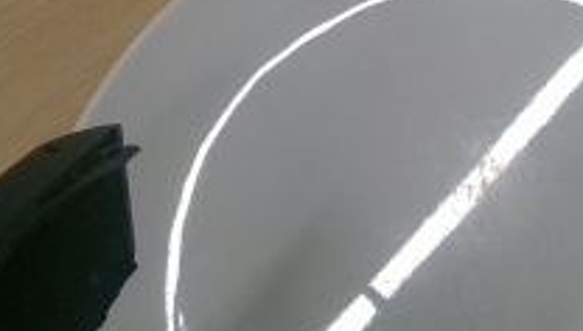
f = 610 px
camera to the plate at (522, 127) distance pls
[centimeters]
About 13.7 cm.
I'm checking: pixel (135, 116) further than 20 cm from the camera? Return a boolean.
False
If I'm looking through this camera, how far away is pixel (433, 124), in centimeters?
About 14.3 cm.
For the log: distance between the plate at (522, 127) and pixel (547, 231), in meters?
About 0.025 m.
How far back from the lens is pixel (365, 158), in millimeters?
About 143 mm.
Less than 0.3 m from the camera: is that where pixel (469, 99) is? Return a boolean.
True
